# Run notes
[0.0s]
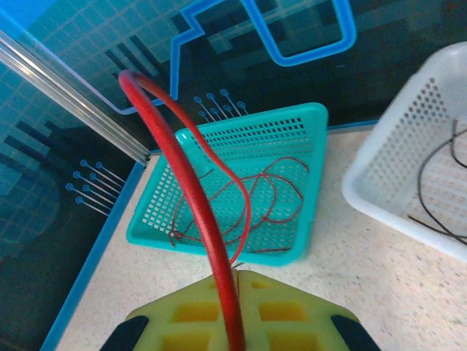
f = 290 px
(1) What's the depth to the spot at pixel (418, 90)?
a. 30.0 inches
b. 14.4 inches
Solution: b
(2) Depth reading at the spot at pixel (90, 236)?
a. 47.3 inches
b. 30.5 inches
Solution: b
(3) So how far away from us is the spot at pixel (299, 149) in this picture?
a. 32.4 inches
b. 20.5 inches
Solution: b
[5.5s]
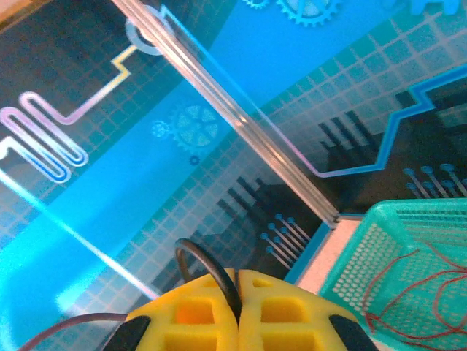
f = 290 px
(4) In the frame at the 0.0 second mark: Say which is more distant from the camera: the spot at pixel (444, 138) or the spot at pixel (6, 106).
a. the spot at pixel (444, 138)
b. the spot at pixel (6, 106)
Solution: b
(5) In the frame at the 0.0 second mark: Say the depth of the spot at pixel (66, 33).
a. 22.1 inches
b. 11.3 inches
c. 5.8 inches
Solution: a
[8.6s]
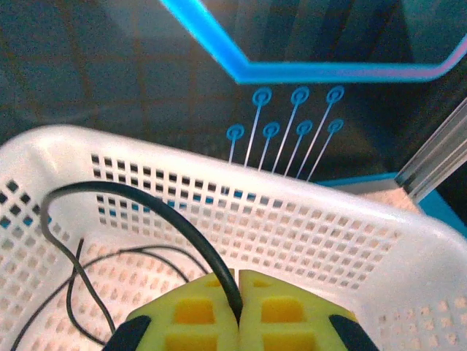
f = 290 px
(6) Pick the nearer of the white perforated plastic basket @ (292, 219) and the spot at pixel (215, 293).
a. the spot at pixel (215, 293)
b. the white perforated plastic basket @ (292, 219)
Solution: a
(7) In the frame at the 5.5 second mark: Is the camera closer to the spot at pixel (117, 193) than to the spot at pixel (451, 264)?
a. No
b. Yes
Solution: a
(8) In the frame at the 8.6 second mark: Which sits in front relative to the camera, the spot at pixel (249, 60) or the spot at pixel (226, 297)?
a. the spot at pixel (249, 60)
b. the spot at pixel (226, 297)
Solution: b
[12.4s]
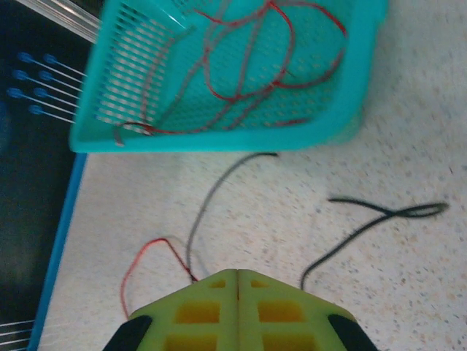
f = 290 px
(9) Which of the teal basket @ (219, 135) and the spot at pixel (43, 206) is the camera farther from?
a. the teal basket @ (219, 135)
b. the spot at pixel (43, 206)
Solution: b
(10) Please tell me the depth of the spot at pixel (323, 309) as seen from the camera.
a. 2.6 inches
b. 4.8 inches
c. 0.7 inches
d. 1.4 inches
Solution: a
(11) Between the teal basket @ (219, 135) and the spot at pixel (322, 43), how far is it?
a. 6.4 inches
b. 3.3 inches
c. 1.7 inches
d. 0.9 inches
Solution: a
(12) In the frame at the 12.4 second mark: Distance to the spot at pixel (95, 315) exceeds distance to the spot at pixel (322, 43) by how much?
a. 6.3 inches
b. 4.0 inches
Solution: a
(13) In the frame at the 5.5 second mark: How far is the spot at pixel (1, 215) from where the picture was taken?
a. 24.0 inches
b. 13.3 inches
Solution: a
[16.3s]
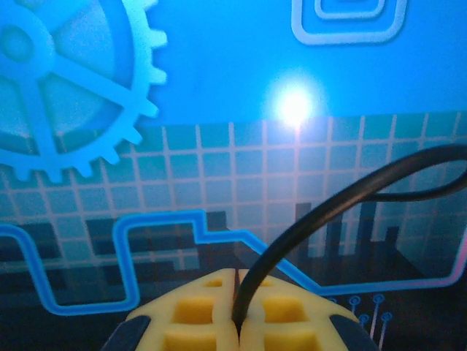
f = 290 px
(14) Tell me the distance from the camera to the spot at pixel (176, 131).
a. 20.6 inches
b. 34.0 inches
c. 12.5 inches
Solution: c
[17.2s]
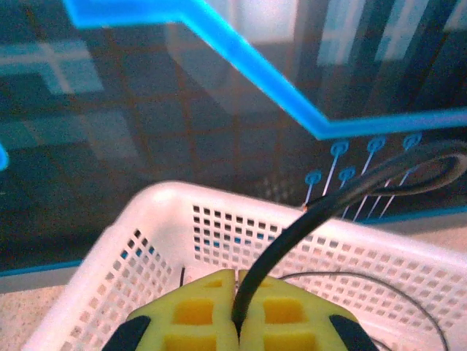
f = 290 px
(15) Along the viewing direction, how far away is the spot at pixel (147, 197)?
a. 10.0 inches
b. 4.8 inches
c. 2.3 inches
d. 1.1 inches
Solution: a
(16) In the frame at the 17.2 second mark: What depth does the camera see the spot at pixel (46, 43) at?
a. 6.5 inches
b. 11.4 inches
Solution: a
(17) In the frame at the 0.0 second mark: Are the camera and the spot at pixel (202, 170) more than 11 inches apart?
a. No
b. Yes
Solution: b
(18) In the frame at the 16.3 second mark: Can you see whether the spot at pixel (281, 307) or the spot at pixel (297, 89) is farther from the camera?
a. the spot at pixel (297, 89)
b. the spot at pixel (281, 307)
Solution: a
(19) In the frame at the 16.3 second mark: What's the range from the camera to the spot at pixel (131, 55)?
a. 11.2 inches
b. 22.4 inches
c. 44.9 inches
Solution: a
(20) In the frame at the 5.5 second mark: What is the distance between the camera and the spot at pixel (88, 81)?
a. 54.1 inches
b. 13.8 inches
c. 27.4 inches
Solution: c
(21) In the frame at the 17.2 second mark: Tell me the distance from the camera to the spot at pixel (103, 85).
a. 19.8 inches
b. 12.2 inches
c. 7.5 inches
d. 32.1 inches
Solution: c
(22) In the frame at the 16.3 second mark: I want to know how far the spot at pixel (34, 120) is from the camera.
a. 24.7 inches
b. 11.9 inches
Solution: b
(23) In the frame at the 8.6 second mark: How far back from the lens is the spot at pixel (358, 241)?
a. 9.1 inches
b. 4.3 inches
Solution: a
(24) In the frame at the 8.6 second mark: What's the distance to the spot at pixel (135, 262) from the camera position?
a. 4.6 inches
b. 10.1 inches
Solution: b
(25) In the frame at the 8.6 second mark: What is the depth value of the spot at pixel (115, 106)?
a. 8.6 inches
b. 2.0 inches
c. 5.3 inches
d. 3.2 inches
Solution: a
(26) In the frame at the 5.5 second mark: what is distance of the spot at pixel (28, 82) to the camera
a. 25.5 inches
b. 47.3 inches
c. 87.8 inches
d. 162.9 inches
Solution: a
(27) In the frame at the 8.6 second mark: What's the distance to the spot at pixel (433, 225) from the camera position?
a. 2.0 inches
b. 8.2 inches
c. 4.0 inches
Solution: b
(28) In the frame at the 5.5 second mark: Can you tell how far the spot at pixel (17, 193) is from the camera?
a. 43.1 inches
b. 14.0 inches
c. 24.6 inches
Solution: c
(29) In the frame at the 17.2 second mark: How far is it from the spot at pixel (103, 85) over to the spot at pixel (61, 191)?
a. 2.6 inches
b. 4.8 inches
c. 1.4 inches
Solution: b
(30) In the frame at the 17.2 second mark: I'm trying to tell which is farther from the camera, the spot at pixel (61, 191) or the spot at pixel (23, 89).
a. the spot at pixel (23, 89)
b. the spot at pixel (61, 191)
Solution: b
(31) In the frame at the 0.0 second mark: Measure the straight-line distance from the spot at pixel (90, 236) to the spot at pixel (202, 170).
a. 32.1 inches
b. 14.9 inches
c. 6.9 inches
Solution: b
